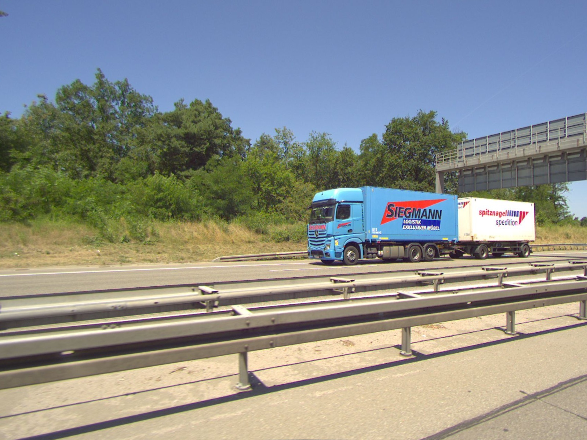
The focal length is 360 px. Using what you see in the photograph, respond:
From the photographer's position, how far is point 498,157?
28876mm

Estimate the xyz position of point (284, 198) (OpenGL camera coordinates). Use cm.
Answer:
(-81, 205, -3564)

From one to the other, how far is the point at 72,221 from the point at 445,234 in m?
20.4

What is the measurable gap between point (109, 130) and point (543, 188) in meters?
73.0

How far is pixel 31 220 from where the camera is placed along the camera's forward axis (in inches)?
258

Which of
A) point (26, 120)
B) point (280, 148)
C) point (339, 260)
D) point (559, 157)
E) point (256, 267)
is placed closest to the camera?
point (256, 267)

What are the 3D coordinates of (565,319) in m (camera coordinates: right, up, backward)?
(4.42, -1.56, -5.68)

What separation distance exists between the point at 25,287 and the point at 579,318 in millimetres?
9317

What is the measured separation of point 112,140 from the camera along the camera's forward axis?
3751 centimetres

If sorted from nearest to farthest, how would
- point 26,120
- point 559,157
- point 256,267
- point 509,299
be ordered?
point 509,299, point 256,267, point 559,157, point 26,120

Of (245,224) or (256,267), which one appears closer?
(256,267)

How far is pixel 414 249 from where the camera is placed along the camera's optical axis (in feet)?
68.2

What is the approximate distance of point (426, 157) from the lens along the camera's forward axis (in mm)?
51168

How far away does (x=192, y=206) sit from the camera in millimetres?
26906

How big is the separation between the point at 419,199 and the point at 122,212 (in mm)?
18025

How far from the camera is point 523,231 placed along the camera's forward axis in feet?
86.0

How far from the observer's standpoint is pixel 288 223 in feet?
94.1

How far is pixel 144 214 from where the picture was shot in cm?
2446

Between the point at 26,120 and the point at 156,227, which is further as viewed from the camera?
the point at 26,120

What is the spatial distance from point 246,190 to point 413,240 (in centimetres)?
1729

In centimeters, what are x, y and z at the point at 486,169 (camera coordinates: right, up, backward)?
(1681, 423, -3077)

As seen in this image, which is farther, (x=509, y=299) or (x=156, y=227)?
(x=156, y=227)

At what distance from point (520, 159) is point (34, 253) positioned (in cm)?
3197
